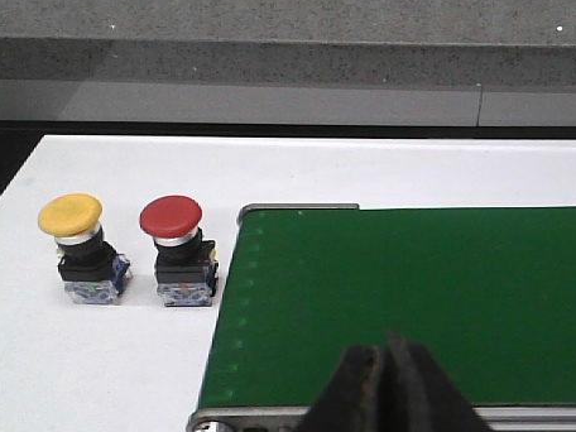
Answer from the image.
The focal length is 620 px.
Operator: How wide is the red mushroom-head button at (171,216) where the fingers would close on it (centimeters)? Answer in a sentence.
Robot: The red mushroom-head button at (171,216) is approximately 3.7 centimeters in width.
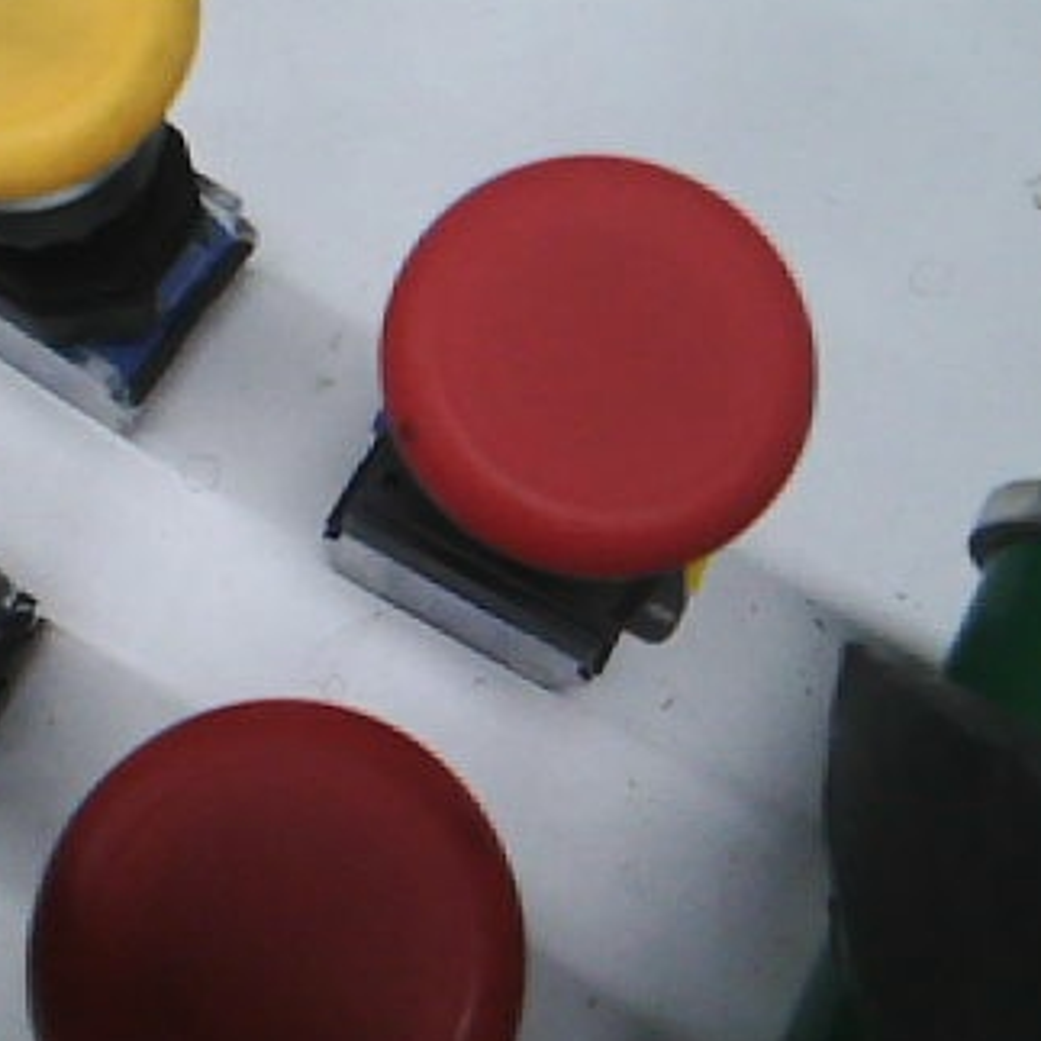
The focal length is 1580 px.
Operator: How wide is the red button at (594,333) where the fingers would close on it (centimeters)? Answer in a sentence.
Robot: The red button at (594,333) is approximately 3.7 centimeters in width.
